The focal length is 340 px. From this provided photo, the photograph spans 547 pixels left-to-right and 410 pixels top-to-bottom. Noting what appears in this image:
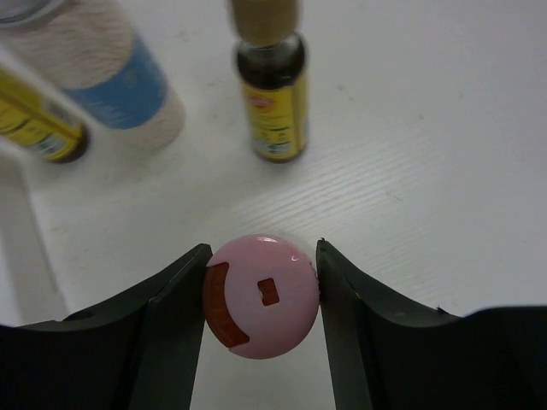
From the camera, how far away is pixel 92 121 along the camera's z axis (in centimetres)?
28.0

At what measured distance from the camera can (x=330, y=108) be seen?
0.27 meters

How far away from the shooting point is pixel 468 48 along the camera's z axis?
273 millimetres

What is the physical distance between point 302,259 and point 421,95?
211 millimetres

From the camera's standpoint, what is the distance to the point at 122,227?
10.19 inches

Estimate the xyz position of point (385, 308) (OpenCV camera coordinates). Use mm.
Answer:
(25, 23, 76)

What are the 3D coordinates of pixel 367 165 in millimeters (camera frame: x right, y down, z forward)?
(71, -33, 257)

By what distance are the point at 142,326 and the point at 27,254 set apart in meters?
0.23

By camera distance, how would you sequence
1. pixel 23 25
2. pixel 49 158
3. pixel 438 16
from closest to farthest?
pixel 23 25
pixel 49 158
pixel 438 16

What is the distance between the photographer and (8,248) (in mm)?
228

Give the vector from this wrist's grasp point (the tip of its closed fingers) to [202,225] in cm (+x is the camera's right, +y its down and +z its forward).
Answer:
(-5.0, -0.6, 10.6)

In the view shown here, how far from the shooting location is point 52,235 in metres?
0.26

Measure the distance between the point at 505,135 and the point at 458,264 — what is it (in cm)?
10.8

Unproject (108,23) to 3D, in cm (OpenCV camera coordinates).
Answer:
(-8.2, -9.1, 16.4)

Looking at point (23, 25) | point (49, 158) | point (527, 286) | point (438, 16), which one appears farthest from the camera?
point (438, 16)

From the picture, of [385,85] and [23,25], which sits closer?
[23,25]

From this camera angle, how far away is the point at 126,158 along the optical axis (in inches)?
10.66

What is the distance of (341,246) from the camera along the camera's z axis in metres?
0.24

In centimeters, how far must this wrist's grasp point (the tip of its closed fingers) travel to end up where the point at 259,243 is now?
2.8

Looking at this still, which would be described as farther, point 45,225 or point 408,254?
point 45,225

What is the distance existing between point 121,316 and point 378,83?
10.34 inches

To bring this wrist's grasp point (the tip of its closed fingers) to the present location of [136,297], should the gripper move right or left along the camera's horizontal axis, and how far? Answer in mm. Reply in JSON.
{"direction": "left", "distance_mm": 32}

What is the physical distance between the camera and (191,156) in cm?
26.8

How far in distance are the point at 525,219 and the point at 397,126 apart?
11.4 cm

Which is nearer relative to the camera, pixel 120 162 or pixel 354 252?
pixel 354 252

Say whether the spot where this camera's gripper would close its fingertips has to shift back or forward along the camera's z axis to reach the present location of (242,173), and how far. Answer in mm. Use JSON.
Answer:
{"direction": "forward", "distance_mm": 113}

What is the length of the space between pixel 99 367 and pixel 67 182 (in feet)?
0.85
